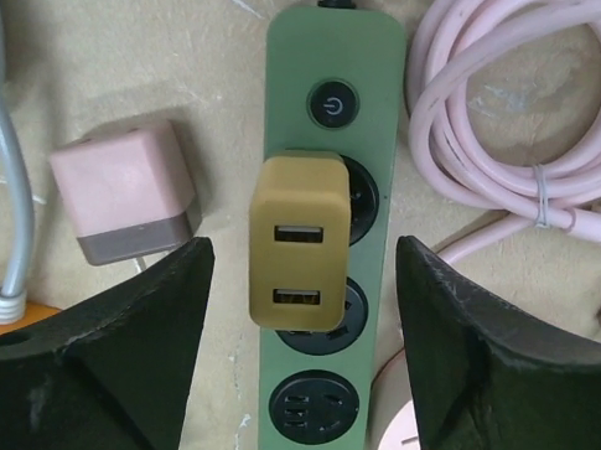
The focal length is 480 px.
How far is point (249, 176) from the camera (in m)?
0.196
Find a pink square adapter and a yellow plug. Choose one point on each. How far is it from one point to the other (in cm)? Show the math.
Pink square adapter: pixel (124, 185), depth ≈ 16.7 cm
Yellow plug: pixel (301, 197), depth ≈ 11.9 cm
Offset across the image ≈ 6.4 cm
Depth offset = 16.7 - 11.9 = 4.8 cm
Distance = sqrt(offset across the image^2 + depth offset^2) = sqrt(6.4^2 + 4.8^2) = 8.0 cm
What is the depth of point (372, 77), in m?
0.159
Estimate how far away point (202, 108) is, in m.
0.186
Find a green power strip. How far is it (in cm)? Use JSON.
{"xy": [333, 61], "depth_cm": 15.6}
